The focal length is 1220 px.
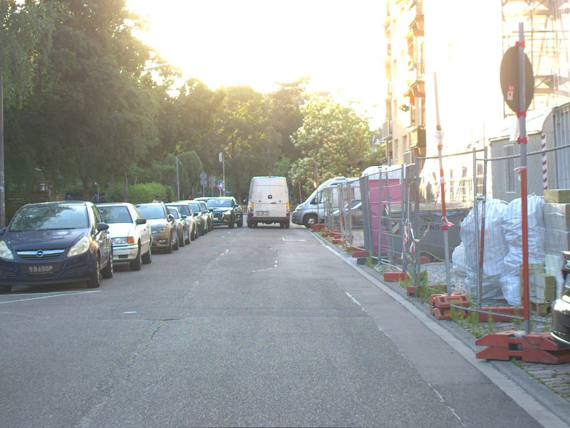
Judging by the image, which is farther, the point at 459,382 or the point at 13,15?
the point at 13,15

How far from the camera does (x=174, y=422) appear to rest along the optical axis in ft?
27.2

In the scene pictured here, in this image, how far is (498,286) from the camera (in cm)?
1660

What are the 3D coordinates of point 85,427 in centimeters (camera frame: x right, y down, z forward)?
(-134, 142, 817)

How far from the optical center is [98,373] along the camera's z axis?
10449 mm

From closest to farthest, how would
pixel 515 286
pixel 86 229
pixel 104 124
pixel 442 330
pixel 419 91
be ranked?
pixel 442 330
pixel 515 286
pixel 86 229
pixel 104 124
pixel 419 91

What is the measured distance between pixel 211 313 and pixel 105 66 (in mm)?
29853

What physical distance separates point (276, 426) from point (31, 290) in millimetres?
13461

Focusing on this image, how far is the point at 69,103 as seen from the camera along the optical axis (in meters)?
43.6

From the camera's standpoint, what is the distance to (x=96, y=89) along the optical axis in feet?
142

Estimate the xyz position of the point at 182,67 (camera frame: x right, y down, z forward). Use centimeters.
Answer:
(-623, -885, 7408)

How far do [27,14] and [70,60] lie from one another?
12764mm

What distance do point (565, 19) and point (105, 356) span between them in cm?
2239

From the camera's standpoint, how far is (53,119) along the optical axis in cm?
4539

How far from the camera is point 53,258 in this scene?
19.6m

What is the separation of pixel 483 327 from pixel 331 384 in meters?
3.97

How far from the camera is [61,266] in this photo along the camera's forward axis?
767 inches

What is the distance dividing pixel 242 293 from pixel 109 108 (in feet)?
86.7

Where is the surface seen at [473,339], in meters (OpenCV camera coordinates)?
(1.99, 1.31, 12.87)

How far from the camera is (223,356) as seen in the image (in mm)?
11422

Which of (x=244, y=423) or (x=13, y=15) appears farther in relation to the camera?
(x=13, y=15)

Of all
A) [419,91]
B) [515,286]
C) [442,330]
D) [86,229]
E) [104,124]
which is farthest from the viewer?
[419,91]
